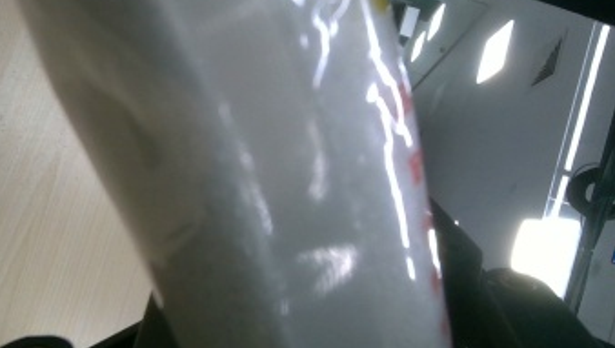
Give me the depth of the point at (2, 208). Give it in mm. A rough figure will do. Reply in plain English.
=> 212 mm.
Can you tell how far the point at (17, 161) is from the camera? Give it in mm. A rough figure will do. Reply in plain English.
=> That's 214 mm.
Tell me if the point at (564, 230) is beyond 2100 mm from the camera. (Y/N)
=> N
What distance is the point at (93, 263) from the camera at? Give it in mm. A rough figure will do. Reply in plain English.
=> Depth: 340 mm.
